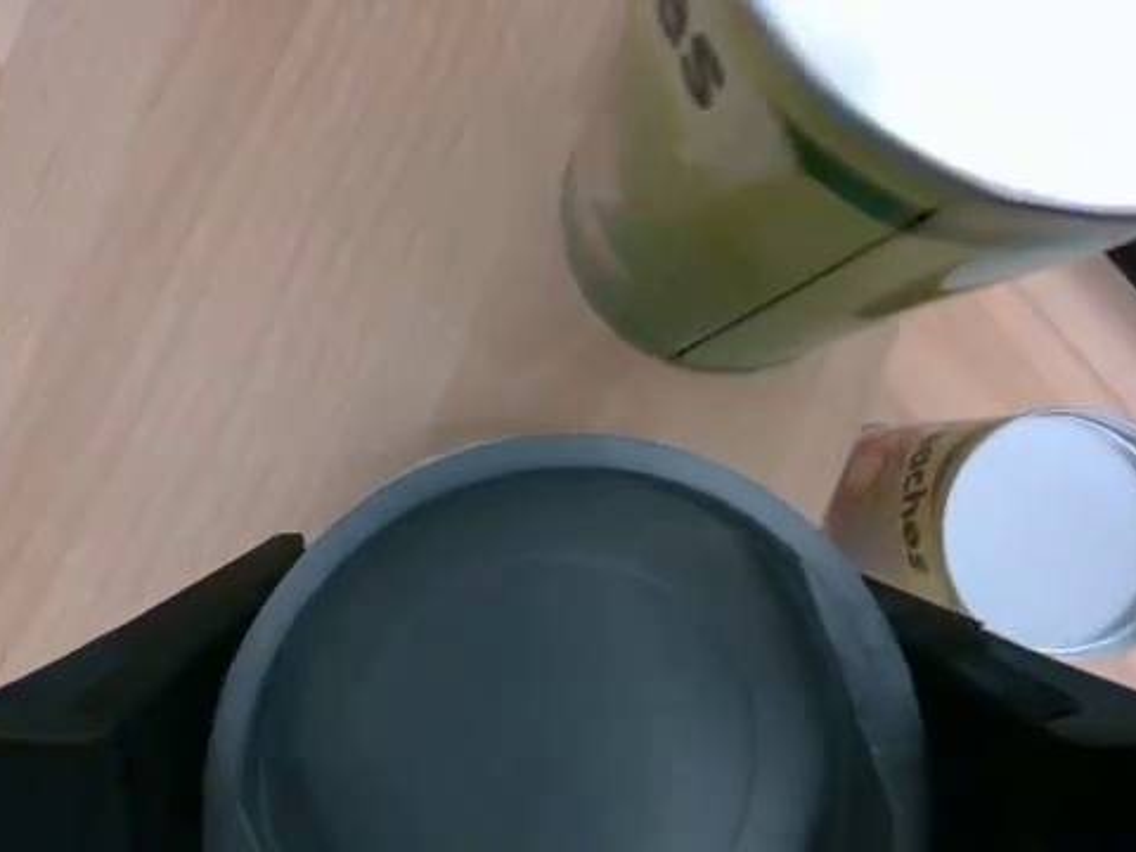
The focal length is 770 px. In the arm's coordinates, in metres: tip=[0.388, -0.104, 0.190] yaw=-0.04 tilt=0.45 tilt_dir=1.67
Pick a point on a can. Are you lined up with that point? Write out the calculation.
Can: pixel (562, 640)
Where the gripper would land: (531, 561)
Offset right in the picture ~ 0.002 m
Offset up in the picture ~ -0.007 m
Picture right, in the arm's axes = (cos(yaw), sin(yaw)) = (cos(-0.04), sin(-0.04)) = (0.999, -0.040)
Picture up, in the arm's axes = (-sin(yaw), cos(yaw)) = (0.040, 0.999)
Move = offset right * picture right + offset up * picture up = 0.002 * (0.999, -0.040) + (-0.007) * (0.040, 0.999) = (0.002, -0.007) m
New position = tip + move = (0.388, -0.104) + (0.002, -0.007) = (0.390, -0.111) m
Distance to move = sqrt(0.002**2 + (-0.007)**2) = 0.007 m
Lined up (within 0.02 m)? 0.007 < 0.02, so yes
